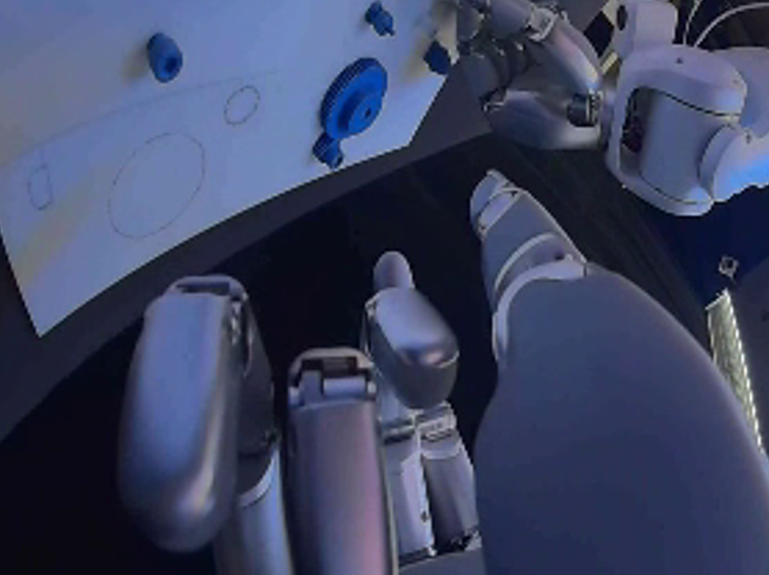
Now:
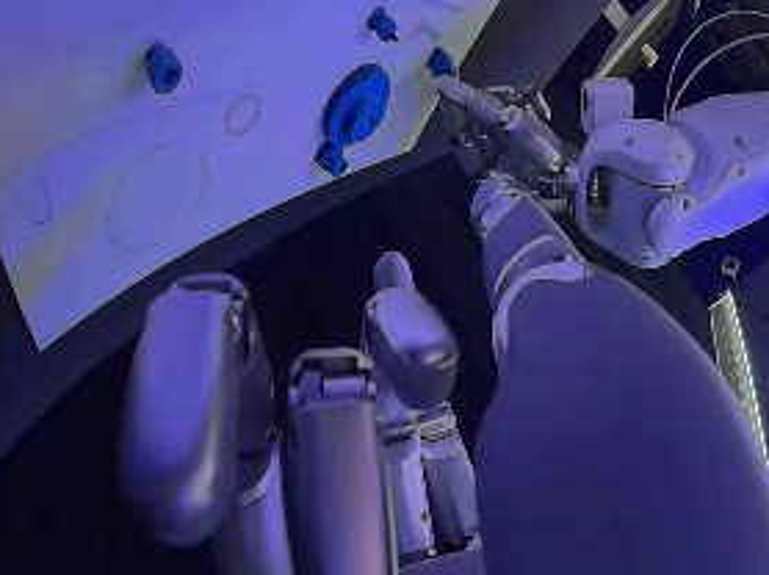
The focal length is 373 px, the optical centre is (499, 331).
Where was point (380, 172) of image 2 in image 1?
[378, 166]
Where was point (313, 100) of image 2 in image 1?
[311, 92]
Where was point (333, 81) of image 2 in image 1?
[330, 74]
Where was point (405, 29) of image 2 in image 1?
[402, 23]
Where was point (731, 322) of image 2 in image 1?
[728, 322]
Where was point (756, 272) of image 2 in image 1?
[753, 272]
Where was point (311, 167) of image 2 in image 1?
[308, 159]
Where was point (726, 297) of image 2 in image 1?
[723, 297]
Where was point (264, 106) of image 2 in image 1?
[262, 97]
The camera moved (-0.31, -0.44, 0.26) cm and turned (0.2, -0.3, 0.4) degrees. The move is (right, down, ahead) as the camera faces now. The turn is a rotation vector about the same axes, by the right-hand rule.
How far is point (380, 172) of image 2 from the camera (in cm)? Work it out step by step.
Match in image 1: (378, 166)
Lens distortion: too large to triangulate
Depth by eye ≈ 43.5 cm
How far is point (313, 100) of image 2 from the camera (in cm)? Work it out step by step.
Match in image 1: (311, 92)
Lens distortion: too large to triangulate
Depth by eye ≈ 22.3 cm
